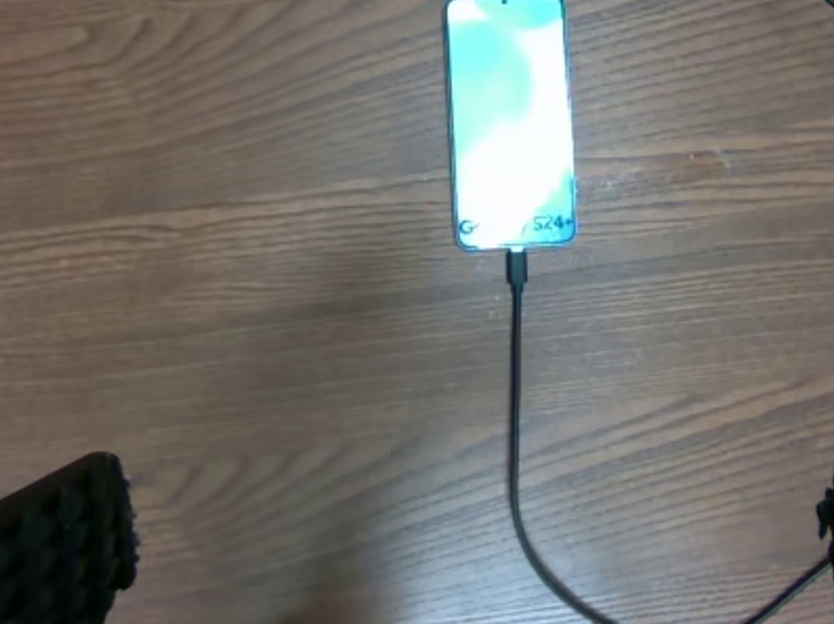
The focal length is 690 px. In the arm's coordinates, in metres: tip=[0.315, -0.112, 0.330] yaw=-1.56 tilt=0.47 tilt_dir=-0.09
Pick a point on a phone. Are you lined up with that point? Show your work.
Phone: at (511, 139)
Going straight down, the gripper lands at: (430, 308)
Error right in the image ≈ 0.050 m
Error up in the image ≈ 0.105 m
Image right, in the arm's axes = (cos(yaw), sin(yaw)) = (cos(-1.56), sin(-1.56)) = (0.011, -1.000)
Image up, in the arm's axes = (-sin(yaw), cos(yaw)) = (1.000, 0.011)
Move = error right × image right + error up × image up = 0.050 × (0.011, -1.000) + 0.105 × (1.000, 0.011) = (0.106, -0.049) m
New position = tip + move = (0.315, -0.112) + (0.106, -0.049) = (0.421, -0.161) m
Length of the move = √(0.106² + (-0.049)²) = 0.117 m
Lined up (within 0.02 m)? 0.117 ≥ 0.02, so no
